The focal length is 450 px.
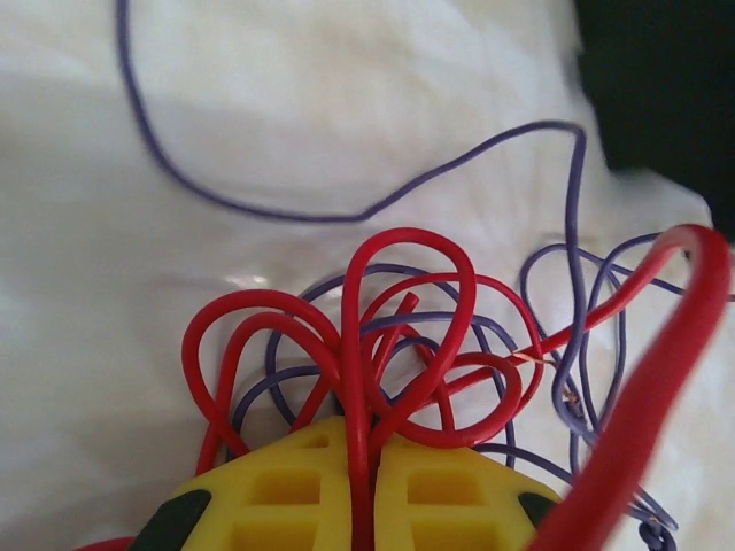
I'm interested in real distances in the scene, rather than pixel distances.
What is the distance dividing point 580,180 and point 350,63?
3.08 inches

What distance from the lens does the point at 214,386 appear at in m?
0.087

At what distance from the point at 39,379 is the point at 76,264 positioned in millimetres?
20

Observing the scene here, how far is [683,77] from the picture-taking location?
0.350 feet

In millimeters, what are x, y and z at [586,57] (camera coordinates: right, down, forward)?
(62, -61, 122)

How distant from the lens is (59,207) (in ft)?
0.243

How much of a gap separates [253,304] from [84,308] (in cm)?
2.8

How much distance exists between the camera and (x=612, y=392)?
14.7cm

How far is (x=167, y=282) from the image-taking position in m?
0.082

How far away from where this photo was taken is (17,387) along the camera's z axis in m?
0.072

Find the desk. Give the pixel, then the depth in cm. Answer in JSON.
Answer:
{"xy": [115, 287], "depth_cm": 7.8}

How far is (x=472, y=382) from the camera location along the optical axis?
0.105 meters

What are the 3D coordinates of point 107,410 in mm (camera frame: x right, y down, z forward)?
(-44, 23, 79)

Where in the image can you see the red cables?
(407,310)

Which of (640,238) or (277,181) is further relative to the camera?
(640,238)

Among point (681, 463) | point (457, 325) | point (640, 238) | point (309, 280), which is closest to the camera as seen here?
point (457, 325)

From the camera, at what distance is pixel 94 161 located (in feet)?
0.250

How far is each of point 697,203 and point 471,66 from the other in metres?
0.116

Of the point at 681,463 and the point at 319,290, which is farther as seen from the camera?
the point at 681,463
